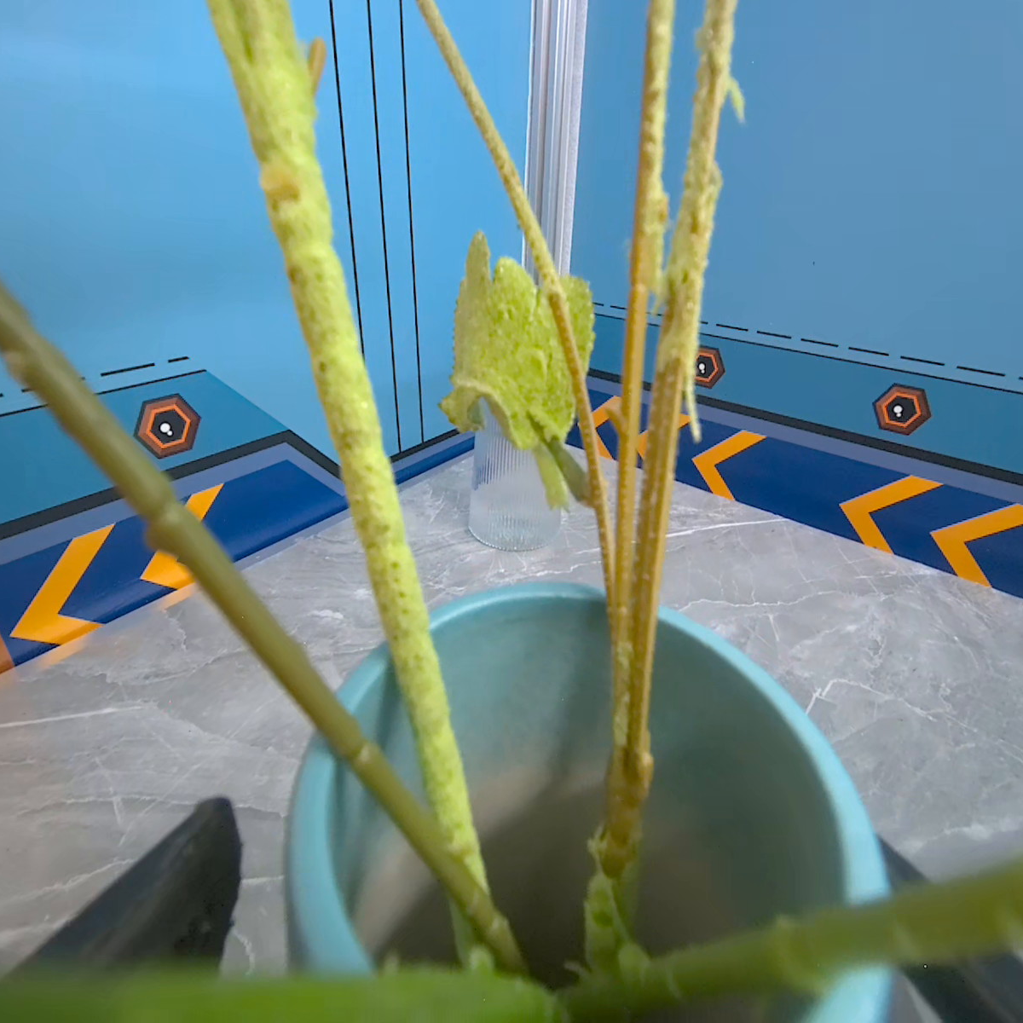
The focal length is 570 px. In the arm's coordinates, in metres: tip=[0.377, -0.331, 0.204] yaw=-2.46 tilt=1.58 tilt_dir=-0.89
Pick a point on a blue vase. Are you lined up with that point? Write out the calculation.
Blue vase: at (760, 843)
Where the gripper would land, going straight down: below the image
Error right in the image ≈ 0.036 m
Error up in the image ≈ -0.007 m (measured in the arm's xy plane; from this camera angle, the point appears above the landing spot)
Image right, in the arm's axes = (cos(yaw), sin(yaw)) = (cos(-2.46), sin(-2.46)) = (-0.777, -0.630)
Image up, in the arm's axes = (-sin(yaw), cos(yaw)) = (0.630, -0.777)
Move = error right × image right + error up × image up = 0.036 × (-0.777, -0.630) + (-0.007) × (0.630, -0.777) = (-0.032, -0.017) m
Goal = tip + move = (0.377, -0.331) + (-0.032, -0.017) = (0.345, -0.348) m
Length of the move = √((-0.032)² + (-0.017)²) = 0.036 m
Lined up (within 0.02 m)? 0.036 ≥ 0.02, so no
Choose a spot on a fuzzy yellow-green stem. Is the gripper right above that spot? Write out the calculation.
Fuzzy yellow-green stem: at (556, 296)
Where the gripper would land, going straight down: below the image
Error right in the image ≈ 0.004 m
Error up in the image ≈ 0.048 m
Image right, in the arm's axes = (cos(yaw), sin(yaw)) = (cos(-2.46), sin(-2.46)) = (-0.777, -0.630)
Image up, in the arm's axes = (-sin(yaw), cos(yaw)) = (0.630, -0.777)
Move = error right × image right + error up × image up = 0.004 × (-0.777, -0.630) + 0.048 × (0.630, -0.777) = (0.027, -0.040) m
Goal = tip + move = (0.377, -0.331) + (0.027, -0.040) = (0.404, -0.371) m
Length of the move = √(0.027² + (-0.040)²) = 0.048 m
Lined up (within 0.02 m)? 0.048 ≥ 0.02, so no
